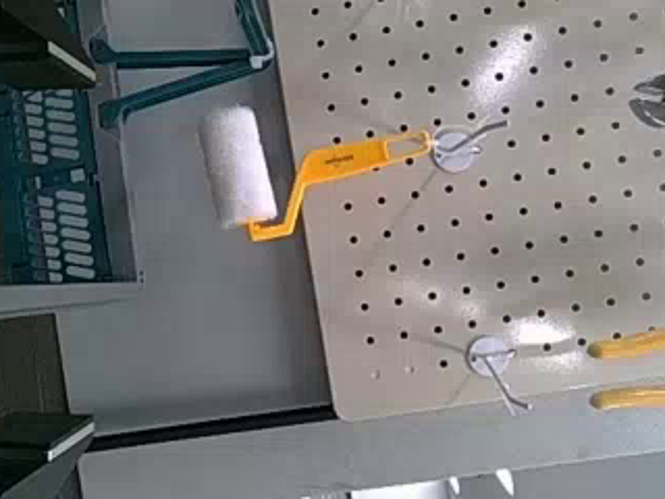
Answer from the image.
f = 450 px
Which is the more distant of the spot at pixel (x=431, y=306) and the spot at pixel (x=88, y=36)?
=> spot at pixel (x=431, y=306)
How far does the spot at pixel (x=501, y=312) lie from the point of view of this shot? In m, please. Number only.
=> 0.381
Between the spot at pixel (x=609, y=342) and the spot at pixel (x=219, y=406), how far is it? In m, please. Number only.
=> 0.320
How much distance separates the camera from the spot at pixel (x=609, y=342)? In m, please. Number only.
=> 0.287
